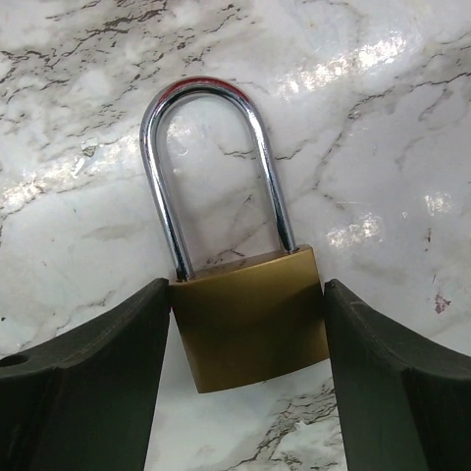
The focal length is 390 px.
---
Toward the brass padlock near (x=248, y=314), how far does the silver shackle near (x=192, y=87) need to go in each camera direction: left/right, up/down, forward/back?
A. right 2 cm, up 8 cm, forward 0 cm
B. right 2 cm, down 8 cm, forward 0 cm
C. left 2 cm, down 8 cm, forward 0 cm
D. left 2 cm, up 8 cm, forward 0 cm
B.
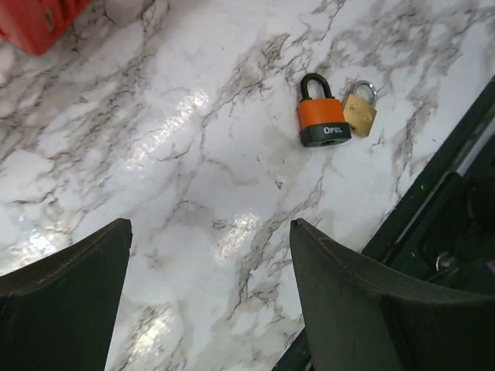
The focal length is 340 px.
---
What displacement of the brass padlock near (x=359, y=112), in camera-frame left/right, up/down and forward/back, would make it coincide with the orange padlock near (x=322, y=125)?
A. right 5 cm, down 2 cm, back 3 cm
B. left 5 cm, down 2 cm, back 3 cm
B.
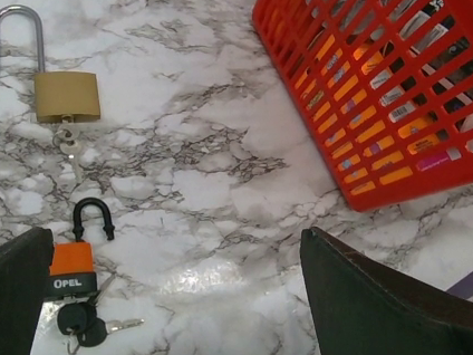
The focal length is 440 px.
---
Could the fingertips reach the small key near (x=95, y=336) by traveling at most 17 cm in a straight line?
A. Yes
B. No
B.
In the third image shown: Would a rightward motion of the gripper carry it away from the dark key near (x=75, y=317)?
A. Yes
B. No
A.
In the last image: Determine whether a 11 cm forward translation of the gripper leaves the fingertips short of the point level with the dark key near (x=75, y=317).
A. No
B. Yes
A.
